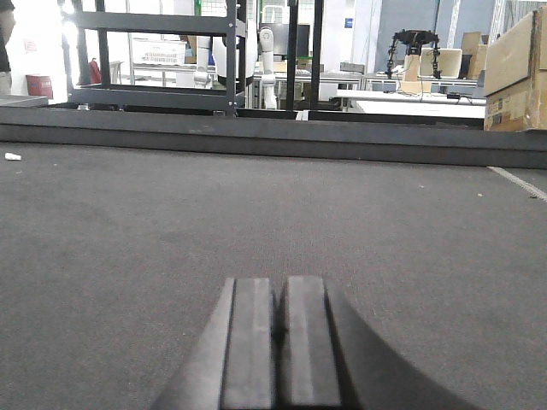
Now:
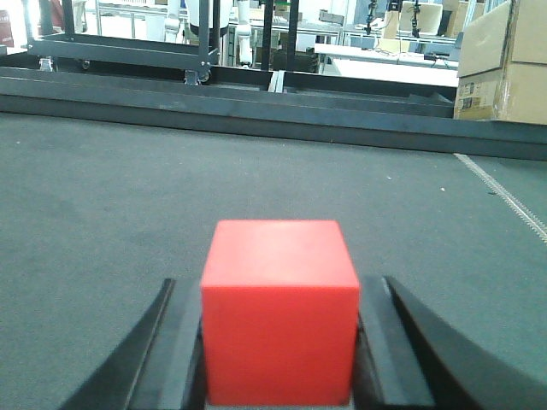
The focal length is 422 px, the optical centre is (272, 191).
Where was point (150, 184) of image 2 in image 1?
[180, 195]
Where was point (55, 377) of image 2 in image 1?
[83, 351]
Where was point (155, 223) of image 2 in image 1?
[185, 224]
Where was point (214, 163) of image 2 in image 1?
[242, 178]
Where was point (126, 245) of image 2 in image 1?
[157, 242]
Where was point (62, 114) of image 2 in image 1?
[97, 143]
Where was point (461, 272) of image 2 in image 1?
[509, 263]
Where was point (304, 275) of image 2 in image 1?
moved
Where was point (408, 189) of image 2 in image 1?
[443, 195]
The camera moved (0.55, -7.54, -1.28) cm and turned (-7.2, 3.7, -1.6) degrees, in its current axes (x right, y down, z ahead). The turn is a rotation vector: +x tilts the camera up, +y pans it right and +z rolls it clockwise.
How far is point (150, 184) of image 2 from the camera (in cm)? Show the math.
Same point in image 1: (180, 195)
Lens distortion: small
With the camera's turn undone = (180, 195) rotated by (7.2, -3.7, 1.6) degrees = (151, 138)
Disparity in y = 138 - 184 = -46 px
Pixels from centre = 138 - 191 = -53 px
Depth = (focal length * move down - pixels from centre * move ahead) / disparity = (422 * (-7.54) - (-53) * (-1.28)) / (-46) = (-3181.88 - 67.84) / (-46) = -3249.72 / (-46) = 70.6 cm
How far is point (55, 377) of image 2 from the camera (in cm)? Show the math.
Same point in image 1: (83, 351)
Lens distortion: small
With the camera's turn undone = (83, 351) rotated by (7.2, -3.7, 1.6) degrees = (54, 291)
Disparity in y = 291 - 377 = -86 px
Pixels from centre = 291 - 191 = 100 px
Depth = (focal length * move down - pixels from centre * move ahead) / disparity = (422 * (-7.54) - 100 * (-1.28)) / (-86) = (-3181.88 - (-128)) / (-86) = -3053.88 / (-86) = 35.5 cm
